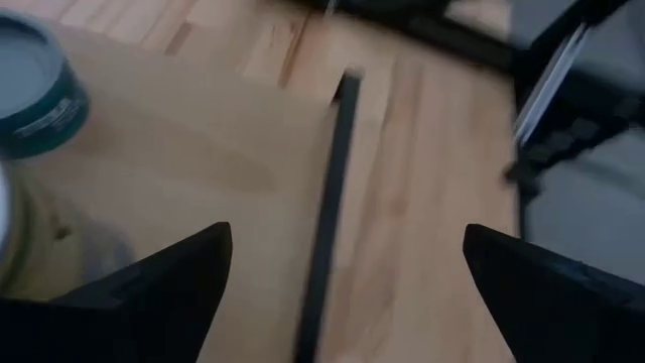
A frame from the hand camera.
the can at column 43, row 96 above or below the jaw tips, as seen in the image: Above.
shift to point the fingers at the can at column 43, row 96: Left 14.2 centimetres, up 4.2 centimetres.
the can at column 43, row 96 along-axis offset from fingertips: 6.0 centimetres.
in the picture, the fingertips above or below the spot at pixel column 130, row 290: Above.
